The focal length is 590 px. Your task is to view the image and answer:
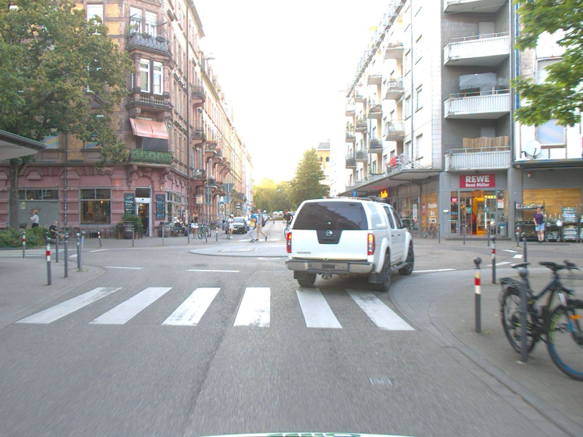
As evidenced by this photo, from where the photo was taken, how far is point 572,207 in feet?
93.5

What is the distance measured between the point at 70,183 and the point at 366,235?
30224 mm

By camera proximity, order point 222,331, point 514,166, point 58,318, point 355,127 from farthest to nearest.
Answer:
point 355,127 > point 514,166 > point 58,318 > point 222,331

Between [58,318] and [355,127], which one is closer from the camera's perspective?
[58,318]

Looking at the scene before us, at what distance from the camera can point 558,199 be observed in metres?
28.8

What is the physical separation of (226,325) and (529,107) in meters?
6.02

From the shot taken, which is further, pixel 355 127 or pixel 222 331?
pixel 355 127

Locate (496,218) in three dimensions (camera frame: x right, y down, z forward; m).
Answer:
(10.71, 0.00, 30.86)

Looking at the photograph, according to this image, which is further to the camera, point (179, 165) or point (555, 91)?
point (179, 165)

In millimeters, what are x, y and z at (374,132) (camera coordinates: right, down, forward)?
(7322, -7253, 51738)

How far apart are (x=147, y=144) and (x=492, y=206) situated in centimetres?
2103

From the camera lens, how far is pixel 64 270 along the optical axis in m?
15.9

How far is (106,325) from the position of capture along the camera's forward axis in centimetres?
786

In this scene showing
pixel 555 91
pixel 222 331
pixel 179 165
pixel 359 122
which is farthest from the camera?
pixel 359 122

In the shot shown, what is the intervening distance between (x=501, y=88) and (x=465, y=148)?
12.5 feet

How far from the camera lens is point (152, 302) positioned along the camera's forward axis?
982cm

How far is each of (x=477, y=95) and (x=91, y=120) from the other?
69.8ft

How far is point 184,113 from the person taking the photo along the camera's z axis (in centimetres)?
4859

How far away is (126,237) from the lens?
3552 centimetres

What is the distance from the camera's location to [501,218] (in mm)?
30353

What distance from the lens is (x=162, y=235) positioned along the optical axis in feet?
125

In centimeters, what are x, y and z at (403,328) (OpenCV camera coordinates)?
(153, 143, 808)

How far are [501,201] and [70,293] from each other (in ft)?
82.0
